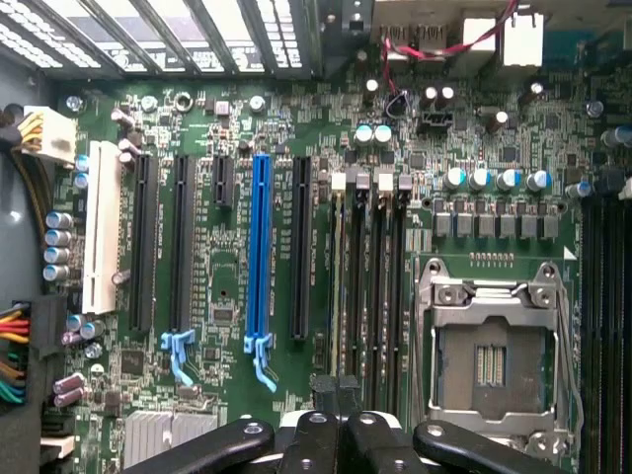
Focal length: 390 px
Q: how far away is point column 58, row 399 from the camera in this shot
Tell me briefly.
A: Its depth is about 19.4 cm.
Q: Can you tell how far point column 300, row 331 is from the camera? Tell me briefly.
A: Maybe 19.2 cm.
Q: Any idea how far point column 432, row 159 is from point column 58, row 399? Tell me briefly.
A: Around 22.5 cm, point to point.
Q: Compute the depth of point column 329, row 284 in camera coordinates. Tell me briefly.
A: Looks like 19.9 cm.
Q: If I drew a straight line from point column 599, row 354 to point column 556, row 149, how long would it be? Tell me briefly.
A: ~10.4 cm
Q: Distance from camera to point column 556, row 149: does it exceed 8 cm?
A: yes
